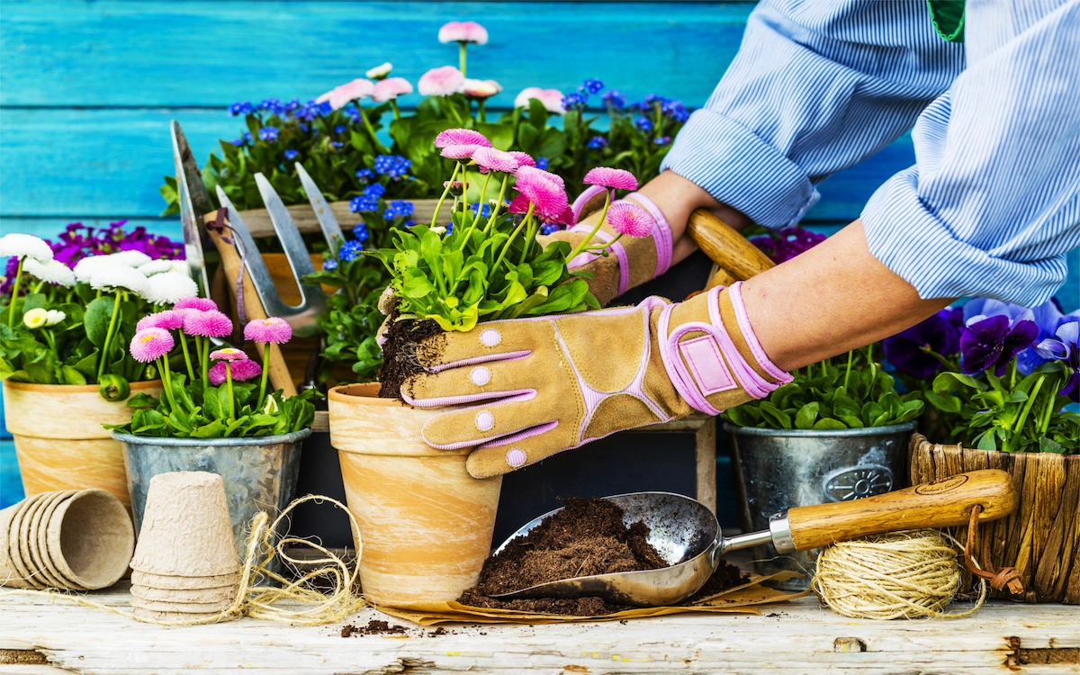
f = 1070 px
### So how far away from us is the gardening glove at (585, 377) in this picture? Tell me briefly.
Estimated at 69.4 centimeters.

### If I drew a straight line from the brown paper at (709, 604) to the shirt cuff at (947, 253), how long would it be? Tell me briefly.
Close to 27.7 centimeters.

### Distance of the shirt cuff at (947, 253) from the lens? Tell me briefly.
62.8 centimeters from the camera.

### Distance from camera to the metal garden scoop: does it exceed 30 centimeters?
yep

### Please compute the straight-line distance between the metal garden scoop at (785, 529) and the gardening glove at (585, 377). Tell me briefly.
Roughly 16.9 centimeters in a straight line.

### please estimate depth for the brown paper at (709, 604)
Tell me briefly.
Roughly 72.0 centimeters.

